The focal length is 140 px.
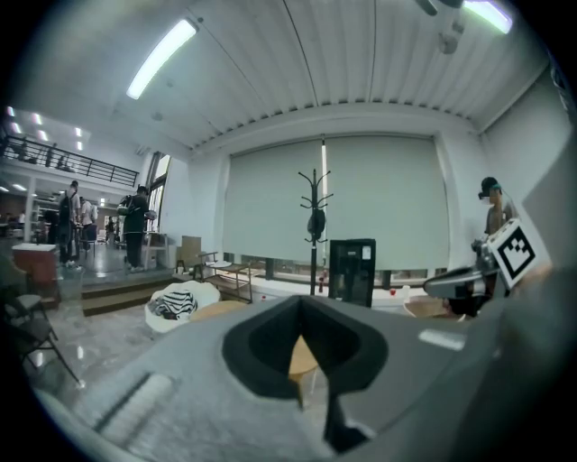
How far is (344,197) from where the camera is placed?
1.604 meters

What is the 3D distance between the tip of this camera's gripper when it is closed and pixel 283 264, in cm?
185.8

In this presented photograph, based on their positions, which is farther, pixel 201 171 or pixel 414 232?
pixel 201 171

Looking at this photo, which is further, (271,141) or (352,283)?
(271,141)

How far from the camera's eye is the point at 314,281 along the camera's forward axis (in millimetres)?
1181

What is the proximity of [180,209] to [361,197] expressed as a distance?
10.580 feet

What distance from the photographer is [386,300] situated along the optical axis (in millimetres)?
1215

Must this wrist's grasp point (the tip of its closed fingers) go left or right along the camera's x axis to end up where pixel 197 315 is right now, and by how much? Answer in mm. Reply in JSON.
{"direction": "left", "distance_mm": 708}

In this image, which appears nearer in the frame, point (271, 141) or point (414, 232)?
point (414, 232)

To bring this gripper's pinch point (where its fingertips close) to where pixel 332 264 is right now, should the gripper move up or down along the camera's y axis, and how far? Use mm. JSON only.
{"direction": "down", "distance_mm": 248}

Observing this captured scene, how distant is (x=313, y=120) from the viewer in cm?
152.8

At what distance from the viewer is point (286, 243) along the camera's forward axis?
5.878 feet

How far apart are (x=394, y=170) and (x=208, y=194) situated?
2790 mm

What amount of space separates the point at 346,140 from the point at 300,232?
142.7 centimetres

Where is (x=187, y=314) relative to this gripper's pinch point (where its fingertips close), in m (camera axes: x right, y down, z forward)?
(-1.030, 0.783, 0.868)

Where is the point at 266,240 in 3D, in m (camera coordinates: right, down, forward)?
(-0.391, 0.180, 1.878)

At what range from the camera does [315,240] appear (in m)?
1.196

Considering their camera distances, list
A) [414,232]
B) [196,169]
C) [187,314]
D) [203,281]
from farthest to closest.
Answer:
[196,169]
[203,281]
[414,232]
[187,314]

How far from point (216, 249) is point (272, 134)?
6.540 feet

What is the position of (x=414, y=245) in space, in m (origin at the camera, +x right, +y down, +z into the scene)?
(1.443, 0.220, 1.319)

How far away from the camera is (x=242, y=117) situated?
165.0 cm

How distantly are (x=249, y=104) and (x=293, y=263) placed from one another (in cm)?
230.3

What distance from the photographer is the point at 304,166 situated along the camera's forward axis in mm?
1782

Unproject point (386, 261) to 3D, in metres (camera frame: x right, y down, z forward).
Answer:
(1.091, 0.399, 1.414)

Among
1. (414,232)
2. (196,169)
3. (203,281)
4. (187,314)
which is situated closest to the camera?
(187,314)

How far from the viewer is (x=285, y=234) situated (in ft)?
5.916

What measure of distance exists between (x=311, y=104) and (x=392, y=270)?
2.375 meters
